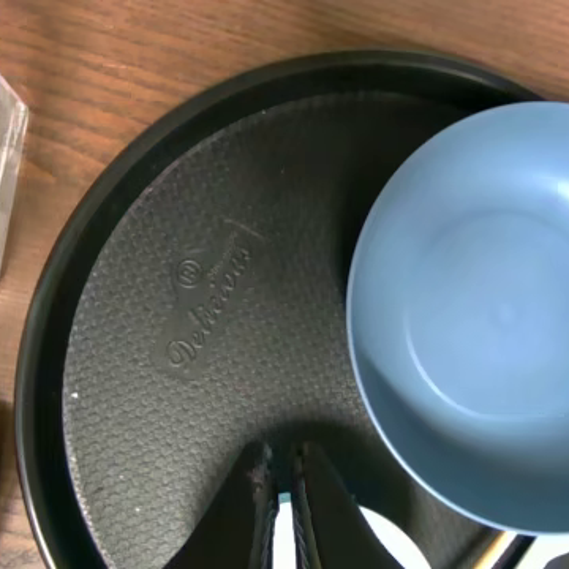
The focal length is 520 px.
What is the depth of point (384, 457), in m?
0.275
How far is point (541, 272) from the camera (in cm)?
28.5
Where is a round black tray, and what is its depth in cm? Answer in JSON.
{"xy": [239, 190], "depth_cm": 27.3}
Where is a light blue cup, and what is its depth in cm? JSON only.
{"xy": [549, 302], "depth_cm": 28.5}
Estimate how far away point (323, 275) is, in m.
0.277
